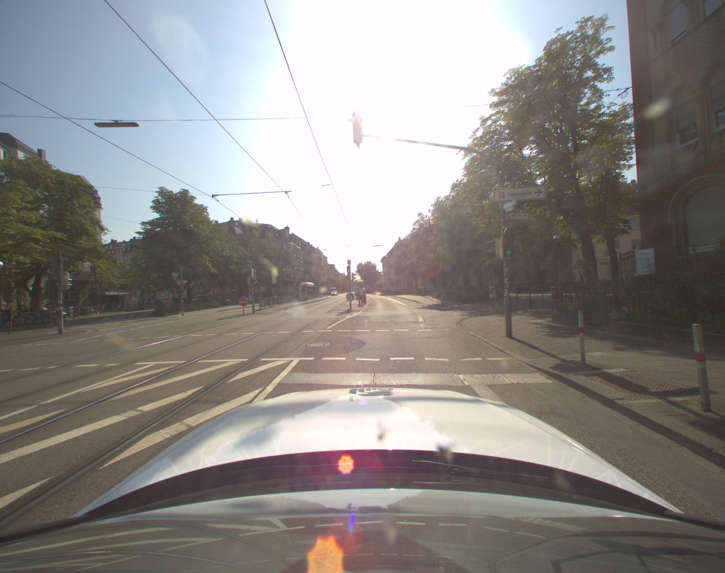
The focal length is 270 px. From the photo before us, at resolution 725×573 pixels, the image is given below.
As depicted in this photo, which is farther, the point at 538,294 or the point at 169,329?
the point at 538,294

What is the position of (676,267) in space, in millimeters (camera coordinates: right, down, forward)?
(11978, -661, 10511)

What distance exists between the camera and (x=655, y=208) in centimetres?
1116

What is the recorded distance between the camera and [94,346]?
9.57 m

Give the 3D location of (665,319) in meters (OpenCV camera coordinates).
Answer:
(6.43, 0.74, 5.85)

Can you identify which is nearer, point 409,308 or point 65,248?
point 409,308

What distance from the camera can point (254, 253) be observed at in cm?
4873

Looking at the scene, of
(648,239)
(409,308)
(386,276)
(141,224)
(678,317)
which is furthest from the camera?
(386,276)

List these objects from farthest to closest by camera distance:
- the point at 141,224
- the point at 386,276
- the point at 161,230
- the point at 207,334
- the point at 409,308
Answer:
1. the point at 386,276
2. the point at 161,230
3. the point at 141,224
4. the point at 409,308
5. the point at 207,334

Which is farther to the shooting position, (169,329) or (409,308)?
(409,308)

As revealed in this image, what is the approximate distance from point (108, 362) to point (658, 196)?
19.3m

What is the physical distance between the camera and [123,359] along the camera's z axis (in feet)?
22.3

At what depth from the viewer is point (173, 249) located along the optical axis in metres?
29.1

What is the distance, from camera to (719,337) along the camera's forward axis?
4.89m

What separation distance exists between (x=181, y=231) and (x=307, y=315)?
22312mm

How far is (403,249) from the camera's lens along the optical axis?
230 feet

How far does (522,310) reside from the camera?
49.0 feet

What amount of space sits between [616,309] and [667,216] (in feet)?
19.1

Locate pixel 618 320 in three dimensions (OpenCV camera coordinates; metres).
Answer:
(7.56, 1.05, 8.18)

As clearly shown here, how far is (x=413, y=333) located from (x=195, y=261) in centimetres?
2899

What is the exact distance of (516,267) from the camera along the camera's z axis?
174 ft

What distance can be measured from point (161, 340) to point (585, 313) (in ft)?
45.2

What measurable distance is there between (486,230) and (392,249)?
63.1 m
